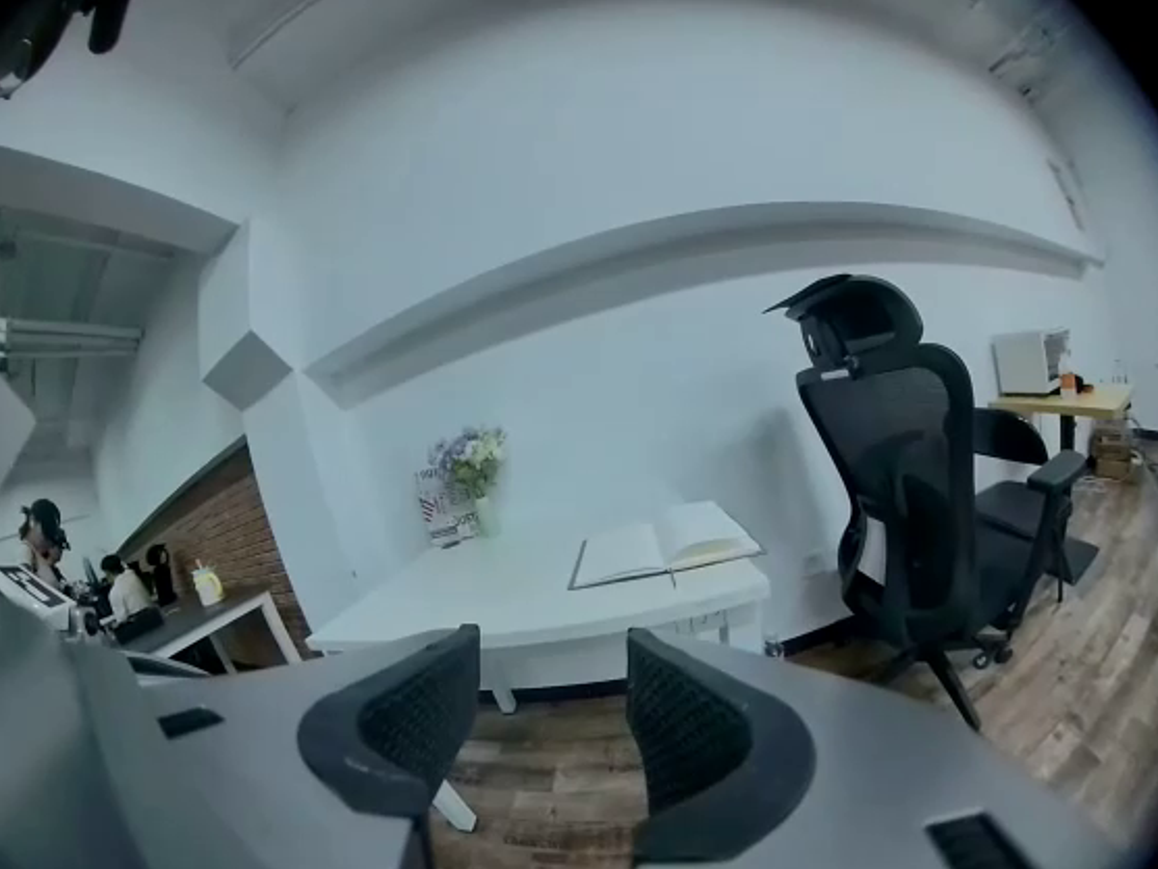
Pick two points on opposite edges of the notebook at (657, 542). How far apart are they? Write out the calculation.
Actual size: about 28.8 cm
Opposite edges: (577, 561), (738, 525)
Size in the image = sqrt((738 - 577)^2 + (561 - 525)^2) = 165 px
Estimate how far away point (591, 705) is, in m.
1.036
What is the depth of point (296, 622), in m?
1.346
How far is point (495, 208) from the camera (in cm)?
73.0
